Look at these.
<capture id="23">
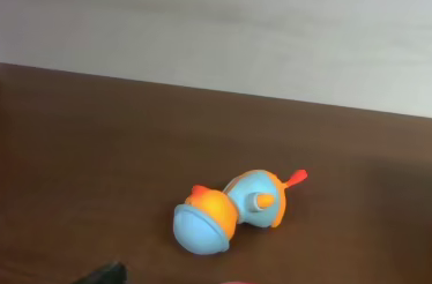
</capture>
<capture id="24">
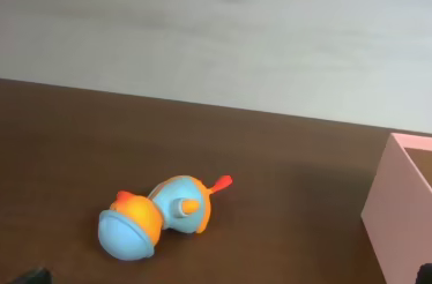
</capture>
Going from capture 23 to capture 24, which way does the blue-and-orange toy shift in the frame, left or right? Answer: left
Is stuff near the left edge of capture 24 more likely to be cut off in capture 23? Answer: no
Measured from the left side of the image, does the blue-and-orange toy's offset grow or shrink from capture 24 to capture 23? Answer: grow
